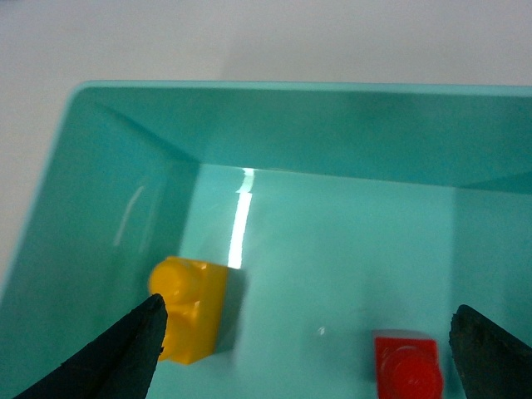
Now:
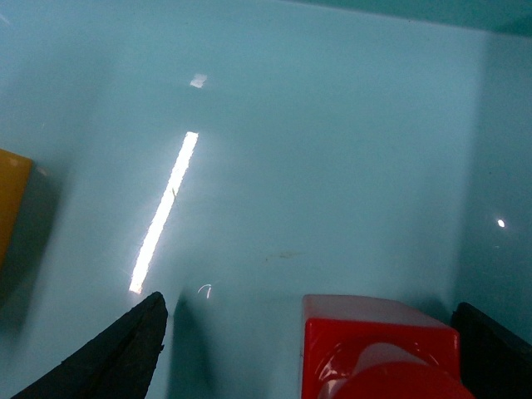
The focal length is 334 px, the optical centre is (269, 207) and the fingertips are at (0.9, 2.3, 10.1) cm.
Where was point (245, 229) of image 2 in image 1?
[338, 296]
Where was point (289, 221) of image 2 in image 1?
[360, 291]
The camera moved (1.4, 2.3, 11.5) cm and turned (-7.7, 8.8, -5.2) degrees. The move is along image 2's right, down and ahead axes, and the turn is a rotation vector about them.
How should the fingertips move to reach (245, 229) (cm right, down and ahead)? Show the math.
Match in image 1: (338, 296)
Lens distortion: small
Without the rotation = (338, 296) rotated by (7.7, -8.8, 5.2) degrees = (279, 251)
Shift in x = 279 − 245 = 34 px
Pixels from centre = 279 − 269 = 10 px
Depth = (focal length × move right − pixels from centre × move ahead) / shift = (334 × 1.4 − 10 × 11.5) / 34 = (467.6 − 115) / 34 = 352.6 / 34 = 10.4 cm
Right of the camera = (x − centre x) × depth / focal length = (245 − 269) × 10.4 / 334 = -0.7 cm
Down from the camera = (y − centre y) × depth / focal length = (229 − 207) × 10.4 / 334 = 0.7 cm
From the fingertips = (right, down, depth) − fingertips = (-0.7, 0.7, 10.4) − (0.9, 2.3, 10.1) = (-1.6, -1.6, 0.3) cm
Between the fingers? maybe
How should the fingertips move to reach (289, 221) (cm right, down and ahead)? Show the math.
Match in image 1: (360, 291)
Lens distortion: small
Without the rotation = (360, 291) rotated by (7.7, -8.8, 5.2) degrees = (300, 248)
Shift in y = 248 − 221 = 27 px
Pixels from centre = 248 − 207 = 41 px
Depth = (focal length × move down − pixels from centre × move ahead) / shift = (334 × 2.3 − 41 × 11.5) / 27 = (768.2 − 471.5) / 27 = 296.7 / 27 = 11.0 cm
Right of the camera = (x − centre x) × depth / focal length = (289 − 269) × 11.0 / 334 = 0.7 cm
Down from the camera = (y − centre y) × depth / focal length = (221 − 207) × 11.0 / 334 = 0.5 cm
From the fingertips = (right, down, depth) − fingertips = (0.7, 0.5, 11.0) − (0.9, 2.3, 10.1) = (-0.2, -1.8, 0.9) cm
Between the fingers? no
